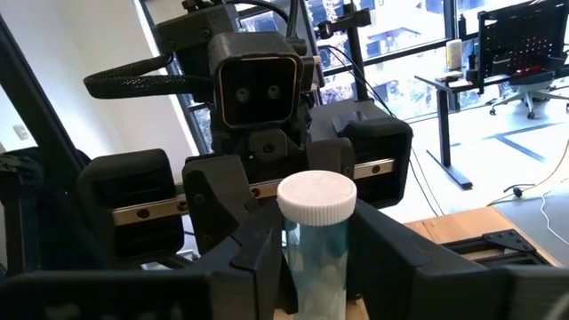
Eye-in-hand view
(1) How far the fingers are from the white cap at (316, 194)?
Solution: Approximately 1.7 cm
